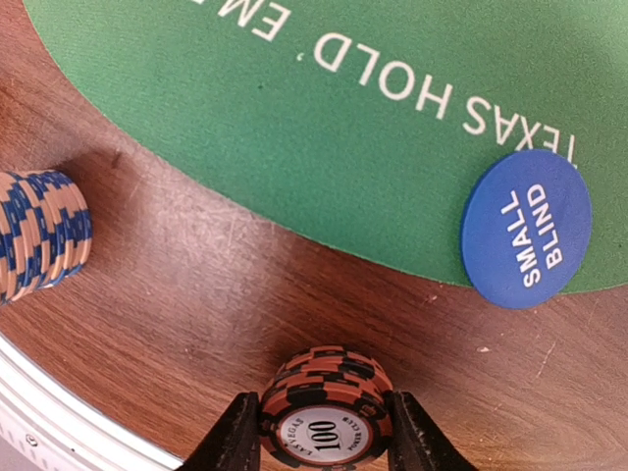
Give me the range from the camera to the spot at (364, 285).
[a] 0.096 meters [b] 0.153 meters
a
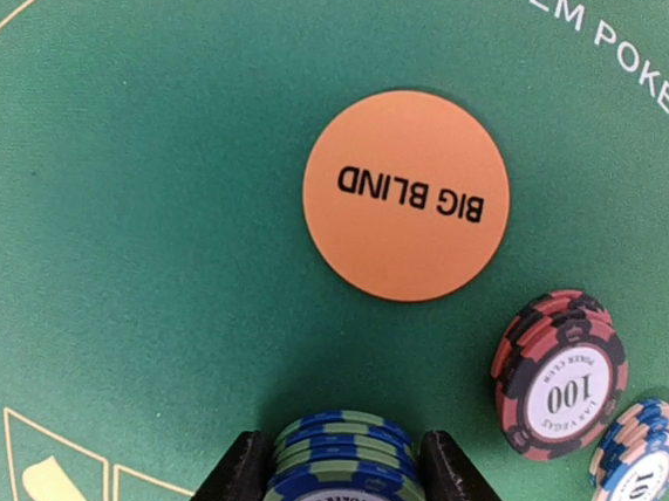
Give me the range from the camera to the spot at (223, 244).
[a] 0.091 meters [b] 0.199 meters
a
